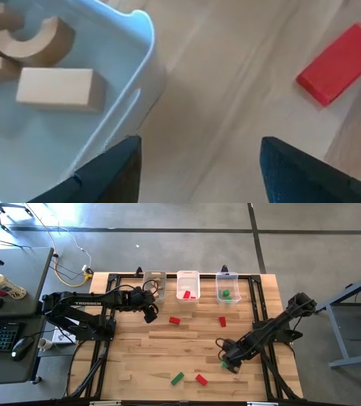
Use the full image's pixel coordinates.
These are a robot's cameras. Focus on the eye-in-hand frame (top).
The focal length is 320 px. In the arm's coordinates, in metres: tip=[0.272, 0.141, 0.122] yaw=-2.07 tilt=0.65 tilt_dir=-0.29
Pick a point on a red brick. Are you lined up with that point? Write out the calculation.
Red brick: at (341, 63)
Spot straight below the gripper: (220, 172)
Error right in the image ~ 0.092 m
Error up in the image ~ 0.078 m
Image right, in the arm's axes = (cos(yaw), sin(yaw)) = (cos(-2.07), sin(-2.07)) = (-0.479, -0.878)
Image up, in the arm's axes = (-sin(yaw), cos(yaw)) = (0.878, -0.479)
Move = error right * image right + error up * image up = 0.092 * (-0.479, -0.878) + 0.078 * (0.878, -0.479) = (0.024, -0.118) m
Target = tip + move = (0.272, 0.141) + (0.024, -0.118) = (0.296, 0.023) m
Length of the move = sqrt(0.024**2 + (-0.118)**2) = 0.120 m
Lined up (within 0.02 m)? 0.120 >= 0.02, so no
